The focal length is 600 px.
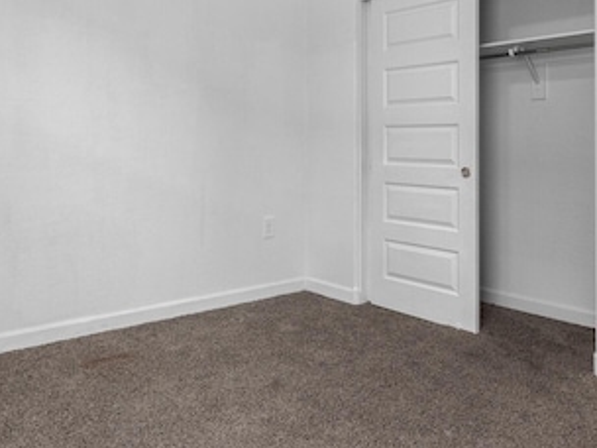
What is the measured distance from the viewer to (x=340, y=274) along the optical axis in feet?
13.7

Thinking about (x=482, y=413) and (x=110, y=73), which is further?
(x=110, y=73)

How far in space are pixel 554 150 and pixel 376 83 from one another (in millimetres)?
1155

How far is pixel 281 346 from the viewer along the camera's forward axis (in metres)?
3.23

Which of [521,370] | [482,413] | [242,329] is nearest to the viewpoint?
[482,413]

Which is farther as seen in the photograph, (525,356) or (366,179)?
(366,179)

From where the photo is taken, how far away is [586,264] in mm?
3667

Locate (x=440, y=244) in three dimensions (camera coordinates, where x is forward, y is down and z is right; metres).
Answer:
(3.64, 0.11, 0.83)

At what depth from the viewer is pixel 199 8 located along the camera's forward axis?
360cm

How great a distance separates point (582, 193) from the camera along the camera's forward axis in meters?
3.64

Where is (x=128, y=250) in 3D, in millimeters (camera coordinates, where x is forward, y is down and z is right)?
(3455, 145, -988)

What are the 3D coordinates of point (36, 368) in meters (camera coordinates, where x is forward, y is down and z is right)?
(2.85, 0.67, -1.24)

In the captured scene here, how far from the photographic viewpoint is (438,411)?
2.50 m

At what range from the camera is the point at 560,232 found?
3.76 m

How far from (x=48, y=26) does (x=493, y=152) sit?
2.87 meters

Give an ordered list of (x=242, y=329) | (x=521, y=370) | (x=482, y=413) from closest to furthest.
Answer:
1. (x=482, y=413)
2. (x=521, y=370)
3. (x=242, y=329)

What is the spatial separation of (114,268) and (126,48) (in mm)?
1258

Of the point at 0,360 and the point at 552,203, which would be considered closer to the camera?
the point at 0,360

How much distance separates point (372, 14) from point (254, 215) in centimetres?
154

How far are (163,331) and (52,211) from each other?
3.00 ft

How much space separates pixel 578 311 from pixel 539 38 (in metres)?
1.60

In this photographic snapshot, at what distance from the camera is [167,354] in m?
3.08

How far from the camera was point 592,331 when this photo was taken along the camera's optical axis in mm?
3577
